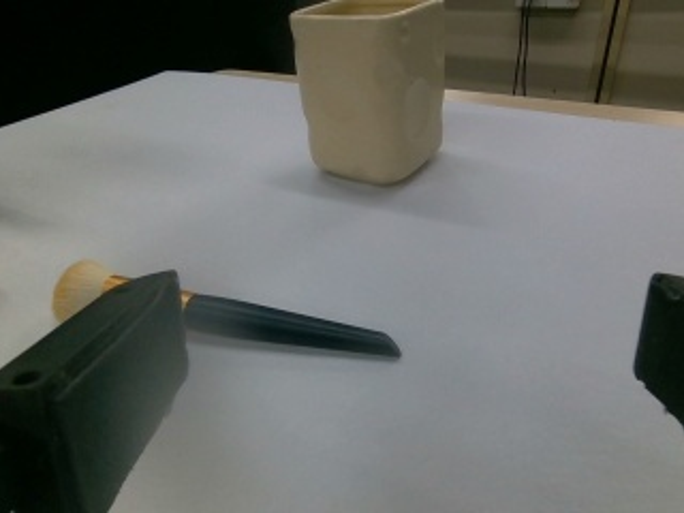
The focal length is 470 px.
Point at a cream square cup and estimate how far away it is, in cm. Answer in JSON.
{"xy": [368, 43], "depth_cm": 26.3}
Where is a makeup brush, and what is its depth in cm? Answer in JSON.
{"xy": [219, 315], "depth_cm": 20.9}
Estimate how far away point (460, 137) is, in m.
0.382
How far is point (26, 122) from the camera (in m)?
0.527
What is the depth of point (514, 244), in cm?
25.4
